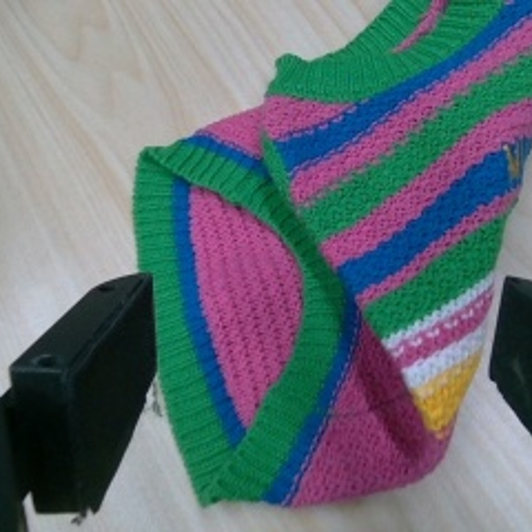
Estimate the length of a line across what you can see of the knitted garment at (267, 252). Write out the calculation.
Physical span ≈ 13.5 cm
Edges: (140, 252), (495, 252)
Span in the image = 495 - 140 = 355 px
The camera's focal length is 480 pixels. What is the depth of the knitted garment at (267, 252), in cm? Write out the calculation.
Distance from the camera = focal length × physical span / span in the image = 480 × 13.5 / 355 = 18.3 cm
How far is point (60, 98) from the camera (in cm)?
23.6
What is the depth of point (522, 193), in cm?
20.0
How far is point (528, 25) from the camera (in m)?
0.18
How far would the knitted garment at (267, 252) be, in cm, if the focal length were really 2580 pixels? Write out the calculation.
Distance from the camera = focal length × physical span / span in the image = 2580 × 13.5 / 355 = 98.1 cm
